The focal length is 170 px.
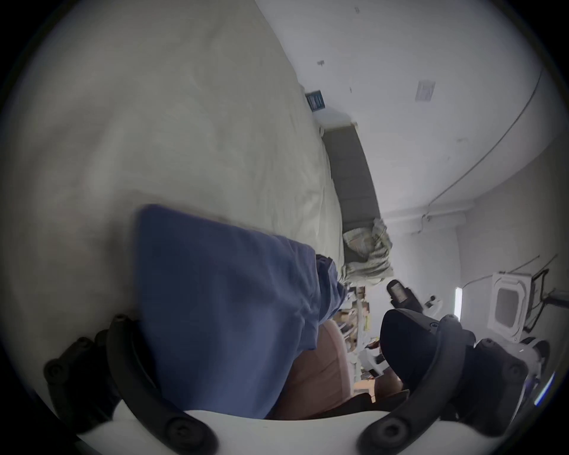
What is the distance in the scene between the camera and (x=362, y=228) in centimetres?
94.3

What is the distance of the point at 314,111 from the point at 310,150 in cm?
80.8

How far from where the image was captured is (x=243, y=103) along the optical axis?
16.4 centimetres

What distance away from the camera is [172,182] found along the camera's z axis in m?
0.084

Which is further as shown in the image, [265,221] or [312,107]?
[312,107]

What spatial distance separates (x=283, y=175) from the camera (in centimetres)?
28.4

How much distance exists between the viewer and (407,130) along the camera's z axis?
1.199 m

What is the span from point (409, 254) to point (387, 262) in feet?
10.123

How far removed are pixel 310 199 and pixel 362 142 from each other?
1.474 metres

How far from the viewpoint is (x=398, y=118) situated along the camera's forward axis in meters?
1.077

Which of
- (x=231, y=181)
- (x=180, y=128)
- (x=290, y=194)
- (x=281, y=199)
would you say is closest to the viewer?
(x=180, y=128)

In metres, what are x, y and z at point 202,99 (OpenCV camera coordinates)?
(-0.067, -0.106, 0.101)

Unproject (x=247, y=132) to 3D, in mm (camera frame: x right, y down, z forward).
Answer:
(-43, -112, 175)

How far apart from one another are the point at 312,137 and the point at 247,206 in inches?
29.42

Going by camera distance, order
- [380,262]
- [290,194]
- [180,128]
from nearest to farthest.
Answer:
[180,128] < [290,194] < [380,262]

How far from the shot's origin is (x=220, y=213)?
12.8cm

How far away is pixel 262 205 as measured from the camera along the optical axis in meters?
0.200

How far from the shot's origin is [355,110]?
107.6 cm

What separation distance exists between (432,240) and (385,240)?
11.331 feet

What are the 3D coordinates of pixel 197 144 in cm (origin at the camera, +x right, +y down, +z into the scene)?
(-6.4, -6.1, 10.3)

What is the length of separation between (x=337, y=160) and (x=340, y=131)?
28.0 centimetres

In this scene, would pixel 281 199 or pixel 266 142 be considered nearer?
pixel 266 142
